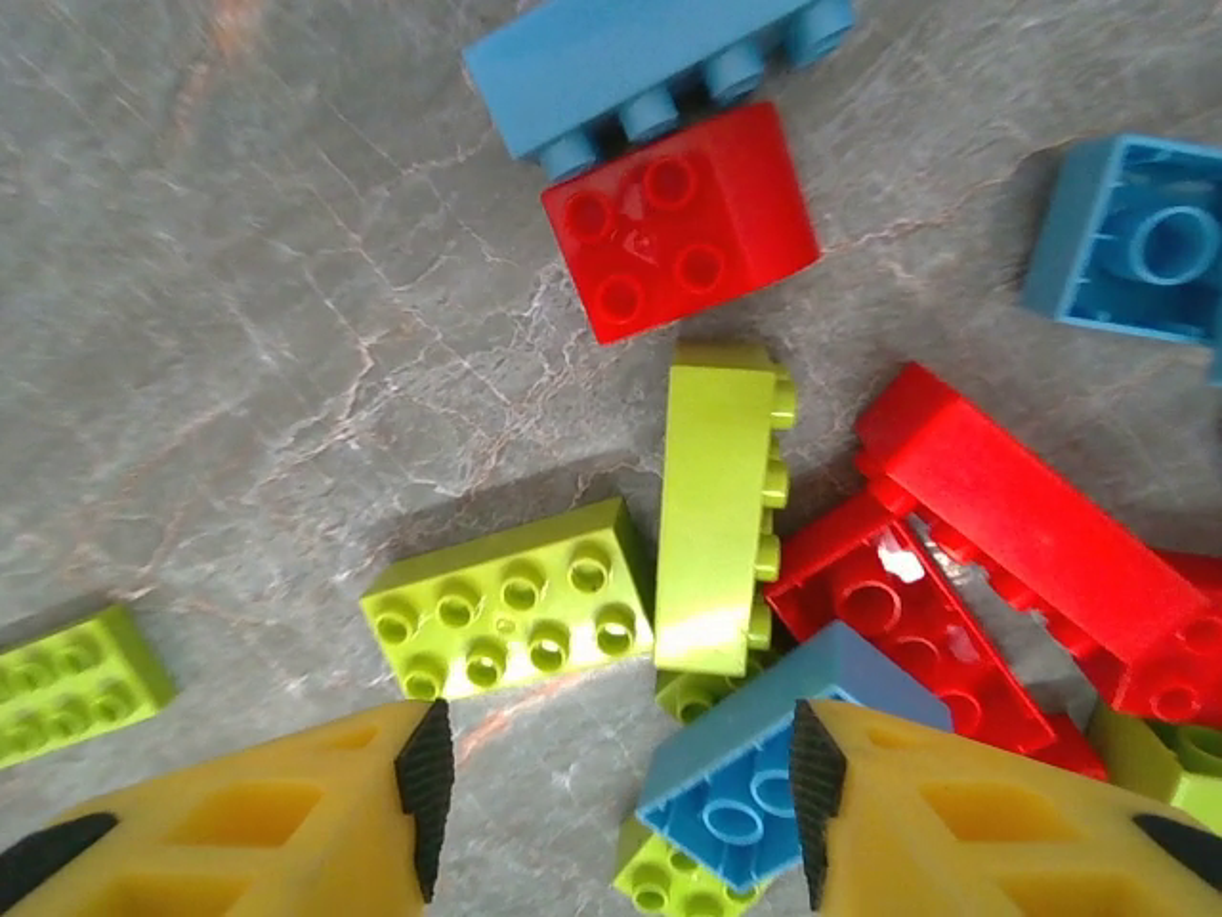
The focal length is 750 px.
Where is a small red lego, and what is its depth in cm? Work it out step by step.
Pixel: (694, 220)
Edges: (569, 270), (797, 178)
Size in pixels = sqrt((797 - 569)**2 + (270 - 178)**2) = 246 px
Real size ~ 4.7 cm
Depth = focal length * real size / size in pixels = 750 * 4.7 / 246 = 14.3 cm
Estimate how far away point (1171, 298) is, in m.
0.135
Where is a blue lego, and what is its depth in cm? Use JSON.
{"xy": [715, 797], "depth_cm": 16.1}
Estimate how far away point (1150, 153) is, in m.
0.124
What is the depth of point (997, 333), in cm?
15.6
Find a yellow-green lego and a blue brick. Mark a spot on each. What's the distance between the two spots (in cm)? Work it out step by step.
Yellow-green lego: at (541, 600), depth ~ 16.6 cm
Blue brick: at (1127, 258), depth ~ 12.9 cm
Difference in the image plane ~ 12.5 cm
Depth difference = 16.6 - 12.9 = 3.7 cm
Straight-line distance = sqrt(difference in the image plane**2 + depth difference**2) = sqrt(12.5**2 + 3.7**2) = 13.0 cm
